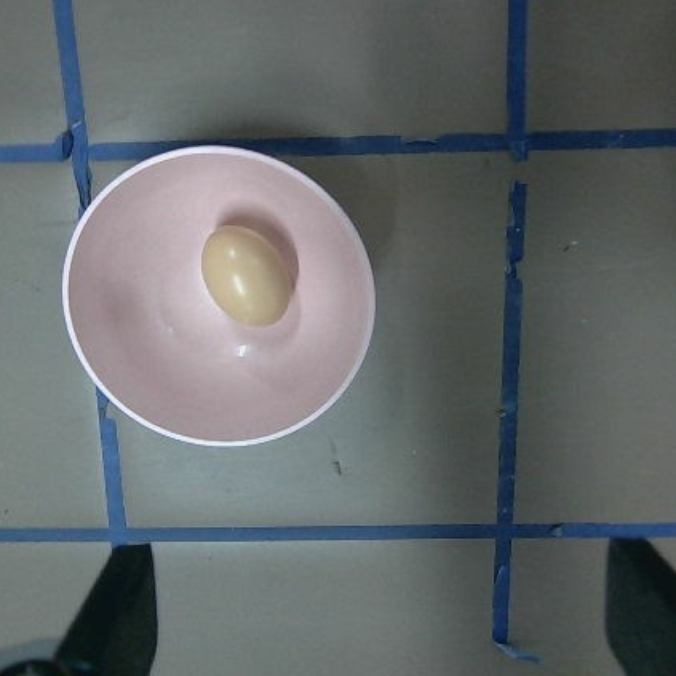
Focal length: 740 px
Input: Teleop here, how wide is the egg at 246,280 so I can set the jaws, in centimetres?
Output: 5.7 cm
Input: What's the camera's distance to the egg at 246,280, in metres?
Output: 0.387 m
